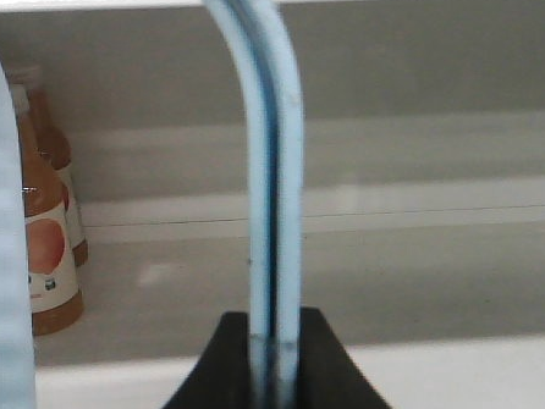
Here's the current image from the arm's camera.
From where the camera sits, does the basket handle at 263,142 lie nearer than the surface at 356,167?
Yes
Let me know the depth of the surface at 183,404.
Roughly 8.3 cm
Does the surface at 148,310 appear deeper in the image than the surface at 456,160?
No
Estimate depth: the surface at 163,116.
Roughly 56.9 cm
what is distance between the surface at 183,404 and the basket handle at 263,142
Roughly 4.2 cm
